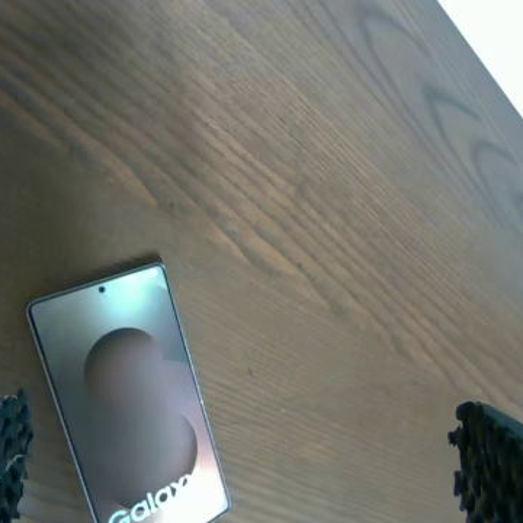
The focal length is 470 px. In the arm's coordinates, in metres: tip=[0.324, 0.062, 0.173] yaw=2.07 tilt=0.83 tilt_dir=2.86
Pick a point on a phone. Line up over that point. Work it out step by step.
Phone: pixel (106, 327)
Where the gripper would land: (37, 355)
Gap right in the picture ~ 0.034 m
Gap up in the picture ~ 0.013 m
Picture right, in the arm's axes = (cos(yaw), sin(yaw)) = (cos(2.07), sin(2.07)) = (-0.479, 0.878)
Picture up, in the arm's axes = (-sin(yaw), cos(yaw)) = (-0.878, -0.479)
Move = gap right * picture right + gap up * picture up = 0.034 * (-0.479, 0.878) + 0.013 * (-0.878, -0.479) = (-0.028, 0.024) m
New position = tip + move = (0.324, 0.062) + (-0.028, 0.024) = (0.296, 0.086) m
Length of the move = sqrt((-0.028)**2 + 0.024**2) = 0.037 m
Lined up before moving (within 0.02 m)? 0.037 >= 0.02, so no
